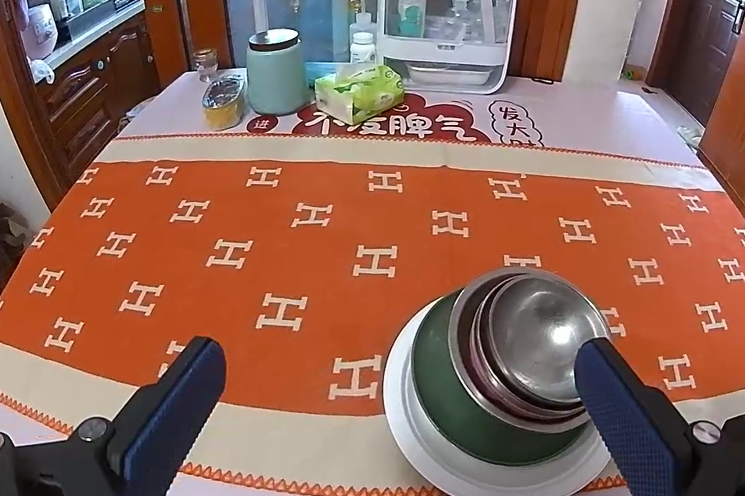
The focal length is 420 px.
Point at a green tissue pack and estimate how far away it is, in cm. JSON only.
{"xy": [359, 91], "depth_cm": 66.8}
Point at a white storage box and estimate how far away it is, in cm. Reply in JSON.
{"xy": [446, 14], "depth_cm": 72.1}
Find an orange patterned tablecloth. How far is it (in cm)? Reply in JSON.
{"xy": [331, 252], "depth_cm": 47.8}
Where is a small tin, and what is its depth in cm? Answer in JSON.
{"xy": [223, 101], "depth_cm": 65.9}
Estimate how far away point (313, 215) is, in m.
0.523
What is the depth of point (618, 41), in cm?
82.6
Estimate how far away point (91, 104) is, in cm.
134.8
